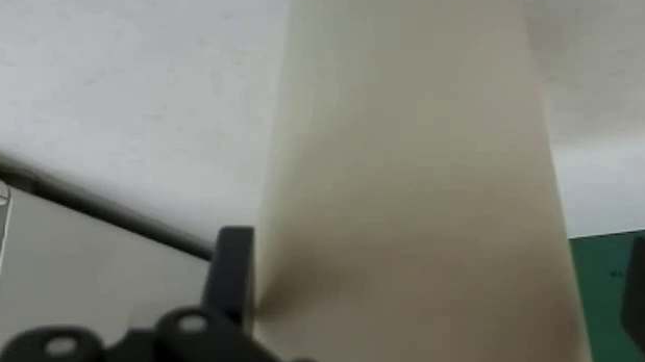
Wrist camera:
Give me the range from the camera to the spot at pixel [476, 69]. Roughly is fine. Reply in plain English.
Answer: It's roughly 173 mm from the lens.
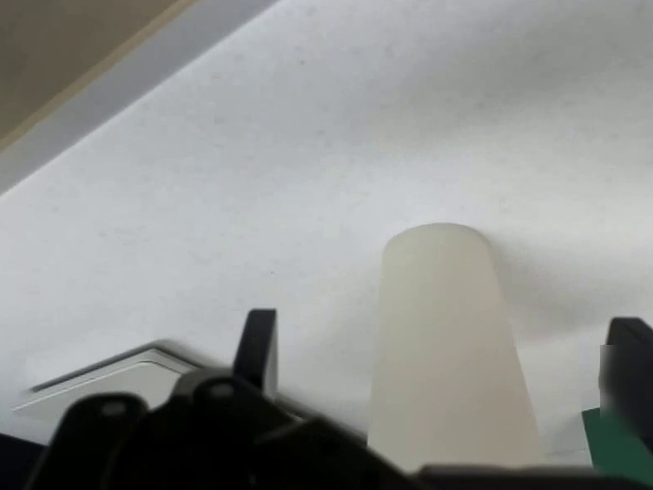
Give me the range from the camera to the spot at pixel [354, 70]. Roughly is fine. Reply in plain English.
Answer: It's roughly 245 mm from the lens.
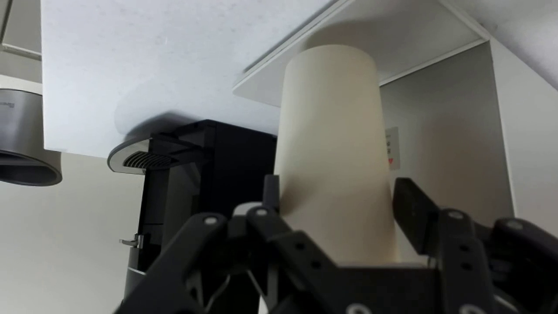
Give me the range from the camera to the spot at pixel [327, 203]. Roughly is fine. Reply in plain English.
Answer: It's roughly 156 mm from the lens.
